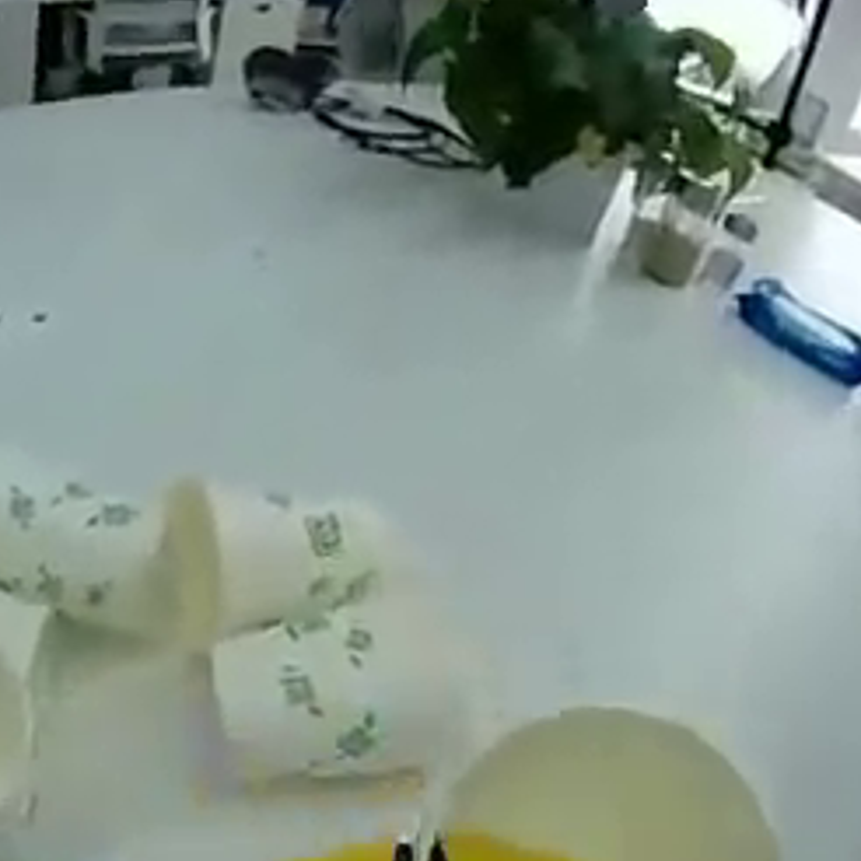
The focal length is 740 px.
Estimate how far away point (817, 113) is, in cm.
367.4
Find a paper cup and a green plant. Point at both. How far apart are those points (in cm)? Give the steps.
Paper cup: pixel (257, 561), depth: about 27.4 cm
Green plant: pixel (551, 82), depth: about 61.3 cm
Gap across the image: about 45.4 cm
Depth gap = 61.3 - 27.4 = 33.9 cm
Total distance = sqrt(gap across the image^2 + depth gap^2) = sqrt(45.4^2 + 33.9^2) = 56.7 cm
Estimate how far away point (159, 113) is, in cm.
88.4
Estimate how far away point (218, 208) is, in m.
0.658
